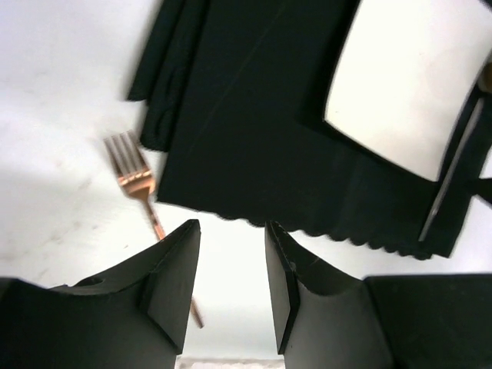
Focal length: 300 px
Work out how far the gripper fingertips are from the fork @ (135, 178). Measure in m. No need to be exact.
0.14 m
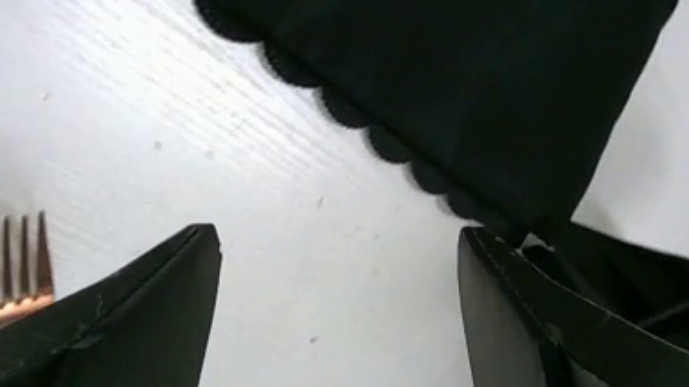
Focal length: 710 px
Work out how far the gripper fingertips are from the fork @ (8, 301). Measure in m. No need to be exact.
0.18 m
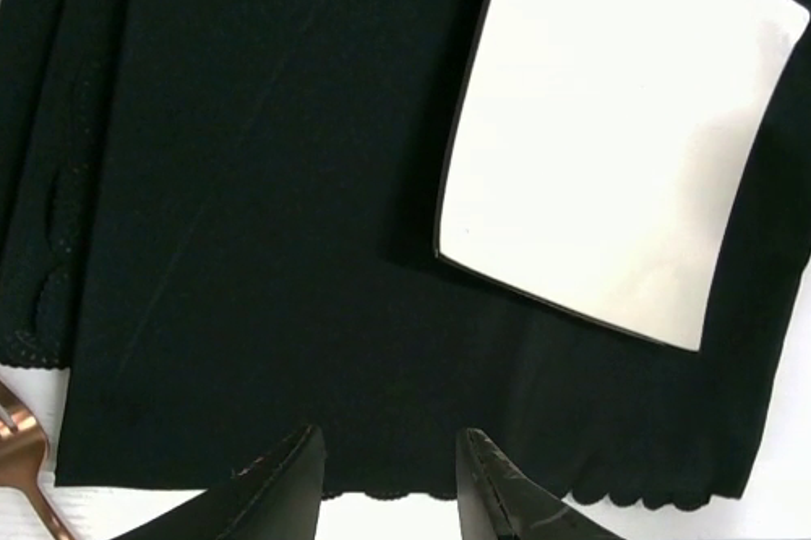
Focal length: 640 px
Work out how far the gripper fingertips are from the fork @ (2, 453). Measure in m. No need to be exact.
0.16 m
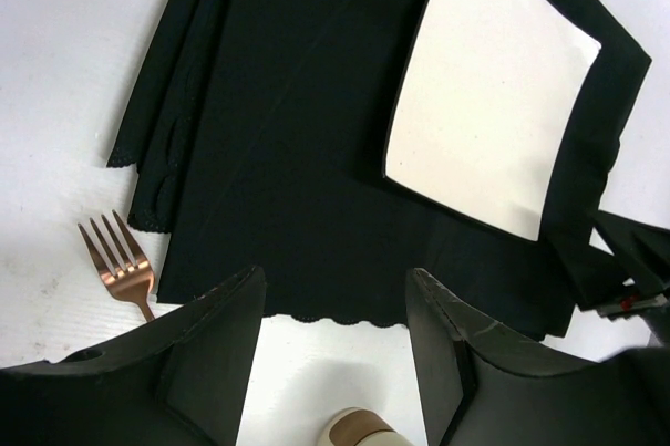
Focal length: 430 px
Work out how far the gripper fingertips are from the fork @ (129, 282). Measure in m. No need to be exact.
0.17 m
